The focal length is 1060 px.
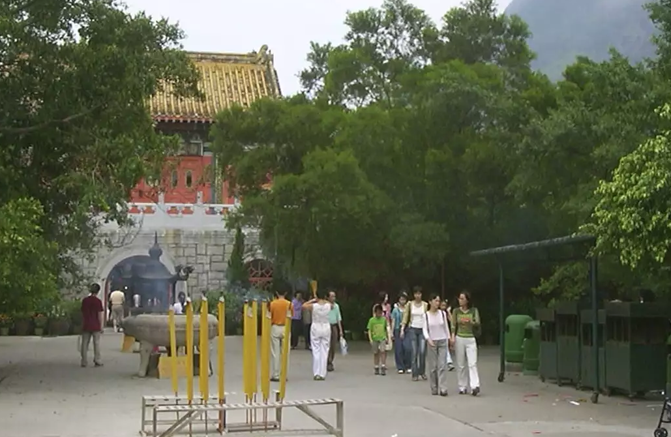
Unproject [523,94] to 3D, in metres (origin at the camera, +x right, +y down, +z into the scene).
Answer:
(5.09, -3.36, 28.51)

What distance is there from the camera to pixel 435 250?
27.6 metres

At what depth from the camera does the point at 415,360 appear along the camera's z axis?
758 inches

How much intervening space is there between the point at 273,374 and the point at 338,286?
14.4 m

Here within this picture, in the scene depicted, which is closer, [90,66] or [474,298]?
[90,66]

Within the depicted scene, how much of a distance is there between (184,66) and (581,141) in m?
7.67

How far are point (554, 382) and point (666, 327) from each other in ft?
11.1

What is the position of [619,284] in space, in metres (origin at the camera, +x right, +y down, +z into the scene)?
(5.57, 1.29, 20.72)

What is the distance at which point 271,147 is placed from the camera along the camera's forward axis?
104ft

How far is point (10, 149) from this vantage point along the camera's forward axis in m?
18.6

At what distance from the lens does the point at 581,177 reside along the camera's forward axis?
20.8m

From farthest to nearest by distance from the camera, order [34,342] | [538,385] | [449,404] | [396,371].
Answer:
[34,342] → [396,371] → [538,385] → [449,404]

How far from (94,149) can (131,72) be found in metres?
1.54

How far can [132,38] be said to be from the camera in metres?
19.4

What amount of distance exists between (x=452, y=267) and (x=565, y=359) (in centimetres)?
1374

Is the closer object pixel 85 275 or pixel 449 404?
pixel 449 404

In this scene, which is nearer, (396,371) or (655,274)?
(655,274)

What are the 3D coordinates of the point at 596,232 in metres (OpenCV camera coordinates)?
(3.39, 0.18, 13.74)

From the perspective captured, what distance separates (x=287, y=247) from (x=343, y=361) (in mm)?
6447

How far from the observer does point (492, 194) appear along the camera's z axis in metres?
28.6

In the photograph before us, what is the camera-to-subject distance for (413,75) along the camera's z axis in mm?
29717

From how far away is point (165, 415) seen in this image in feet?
43.4

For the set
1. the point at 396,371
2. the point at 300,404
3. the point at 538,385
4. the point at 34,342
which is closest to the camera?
the point at 300,404
